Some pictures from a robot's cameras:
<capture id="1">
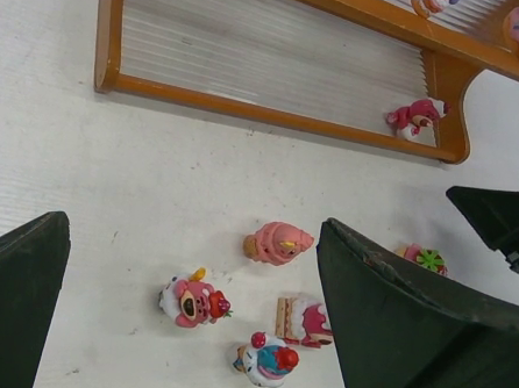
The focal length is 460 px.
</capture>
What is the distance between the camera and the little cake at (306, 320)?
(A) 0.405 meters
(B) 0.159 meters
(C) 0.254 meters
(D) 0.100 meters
A
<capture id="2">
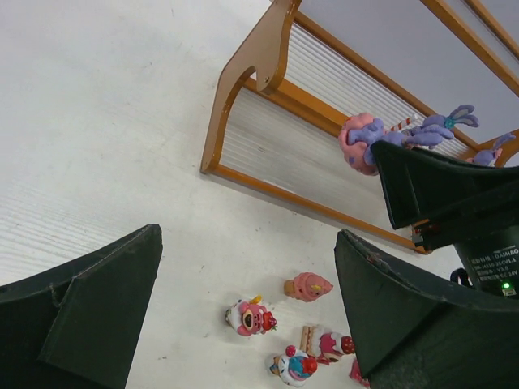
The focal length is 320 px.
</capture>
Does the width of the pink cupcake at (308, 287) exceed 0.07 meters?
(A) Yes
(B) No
B
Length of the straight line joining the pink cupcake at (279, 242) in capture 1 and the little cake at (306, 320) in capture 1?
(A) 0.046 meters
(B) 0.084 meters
B
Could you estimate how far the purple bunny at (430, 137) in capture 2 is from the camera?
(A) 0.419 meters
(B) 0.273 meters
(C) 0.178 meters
A
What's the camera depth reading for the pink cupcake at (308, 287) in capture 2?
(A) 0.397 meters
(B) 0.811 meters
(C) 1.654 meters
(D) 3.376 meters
A
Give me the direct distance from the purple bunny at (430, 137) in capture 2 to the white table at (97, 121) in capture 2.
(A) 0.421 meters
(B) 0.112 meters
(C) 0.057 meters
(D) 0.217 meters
A
